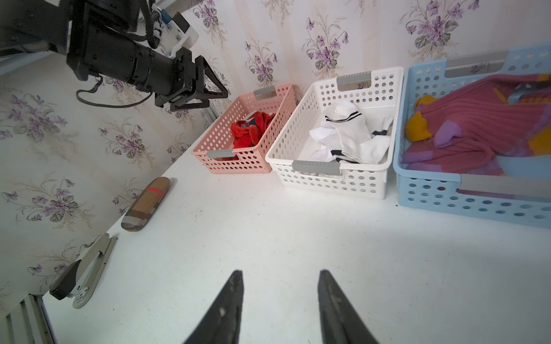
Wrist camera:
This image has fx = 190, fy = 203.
The distance from the fingertips to the white basket at column 327, row 181 is 10.0 inches.
The distance from the fingertips to the blue basket at column 432, row 199 is 10.4 inches.
